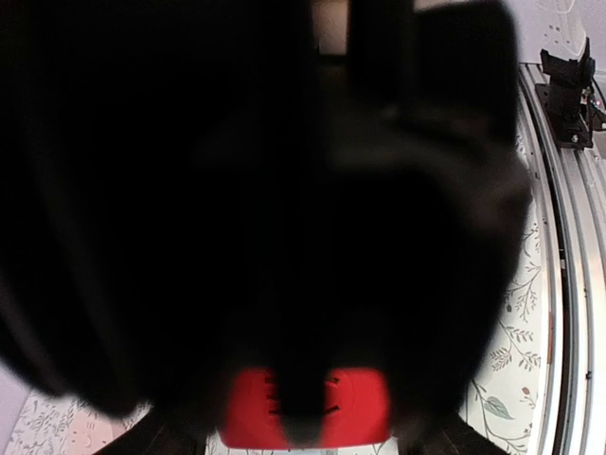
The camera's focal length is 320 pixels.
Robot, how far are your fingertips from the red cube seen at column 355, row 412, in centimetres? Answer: approx. 2 cm
